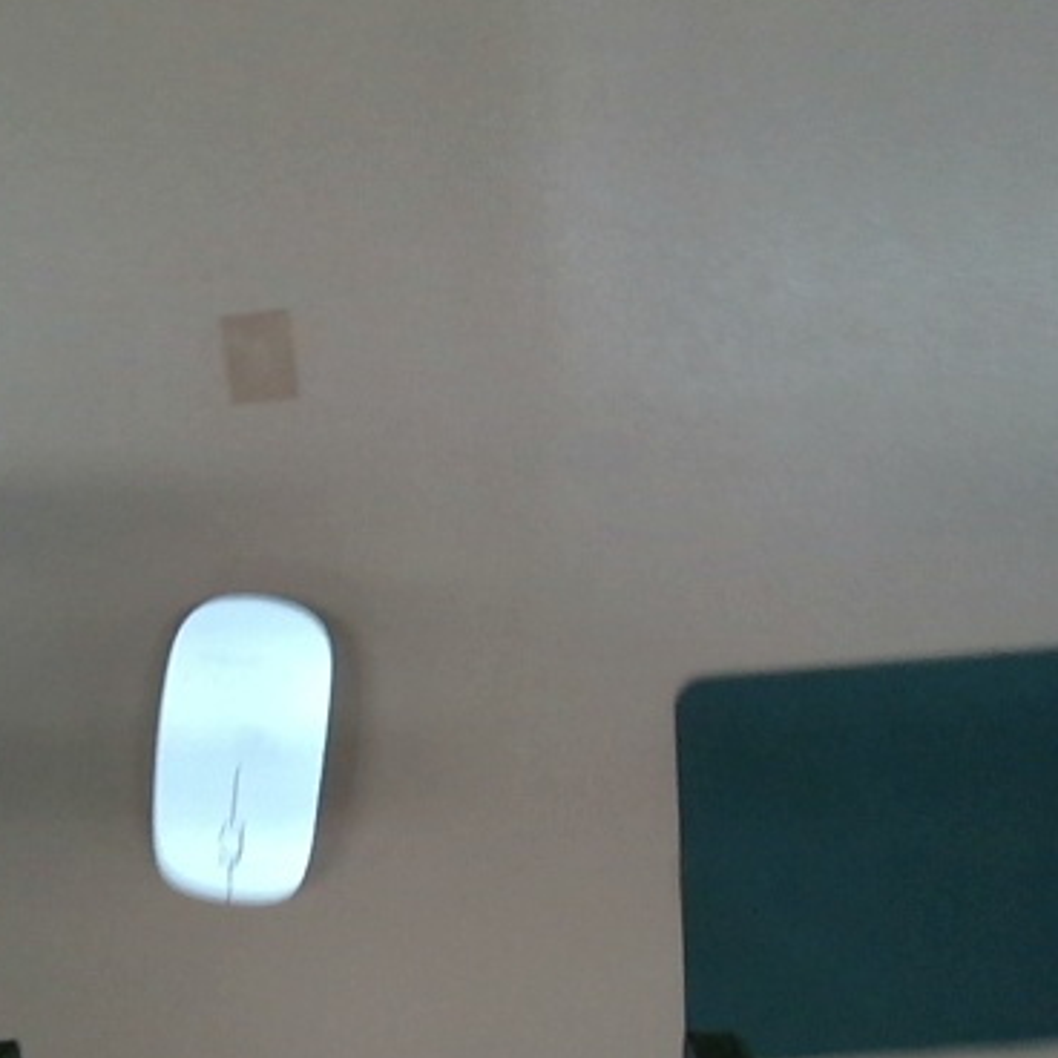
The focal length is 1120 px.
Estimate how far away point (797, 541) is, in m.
0.395
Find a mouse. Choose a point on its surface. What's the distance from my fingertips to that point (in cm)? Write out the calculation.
Where the fingertips would meet: at (358, 1057), depth ≈ 16.4 cm
Mouse: at (242, 708), depth ≈ 39.4 cm
Ahead = object depth − fingertip depth = 39.4 − 16.4 = 23.0 cm
Right of the fingertips ≈ -5.5 cm
Down from the fingertips ≈ -3.7 cm
Straight-line distance = √(ahead² + right² + down²) = √(23.0² + (-5.5)² + (-3.7)²) = 23.9 cm
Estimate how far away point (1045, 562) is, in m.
0.397
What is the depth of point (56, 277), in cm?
37.3
